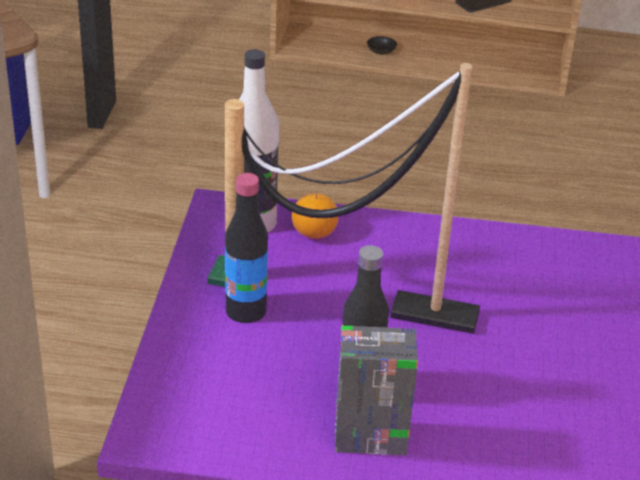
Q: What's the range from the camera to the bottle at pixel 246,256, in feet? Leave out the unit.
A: 6
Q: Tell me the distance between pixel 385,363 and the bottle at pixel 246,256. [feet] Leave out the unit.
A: 1
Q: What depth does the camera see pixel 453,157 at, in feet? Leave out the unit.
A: 6
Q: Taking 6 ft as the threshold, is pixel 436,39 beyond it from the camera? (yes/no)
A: yes
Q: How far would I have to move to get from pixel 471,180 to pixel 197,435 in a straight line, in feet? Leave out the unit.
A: 6
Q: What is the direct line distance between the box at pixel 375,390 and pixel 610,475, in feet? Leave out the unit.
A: 1
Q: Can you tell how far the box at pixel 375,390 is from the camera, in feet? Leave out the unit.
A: 5
